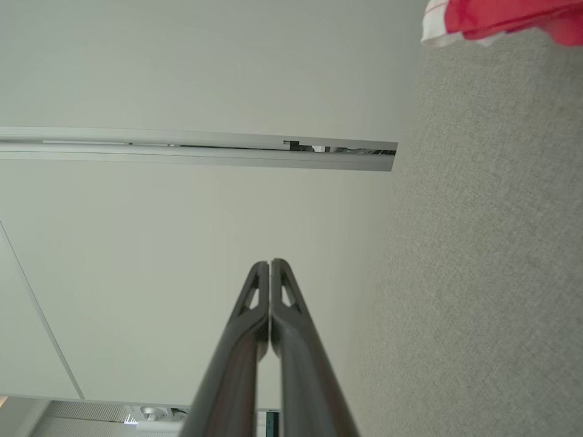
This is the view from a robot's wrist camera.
Compute the depth of the spot at pixel (x=456, y=334) in camera coordinates. -> Approximately 23 centimeters.
Depth to the spot at pixel (x=480, y=81), please. -> Approximately 21 centimeters.
Distance, the spot at pixel (x=9, y=59) to the spot at pixel (x=119, y=23)? -> Approximately 21 centimeters.
Estimate the real-world distance between the spot at pixel (x=480, y=81) and the spot at pixel (x=456, y=334). -> Approximately 19 centimeters.
Quick one: the spot at pixel (x=172, y=198) nearer the lens than the spot at pixel (x=73, y=16)? Yes or no? -> No.
What's the camera depth reading for the spot at pixel (x=119, y=23)? -> Approximately 43 centimeters.
What distance separates the spot at pixel (x=159, y=118) from the camera? -> Approximately 52 centimeters.
How far is the spot at pixel (x=9, y=59) from me, looking through this camera? -> Approximately 44 centimeters.
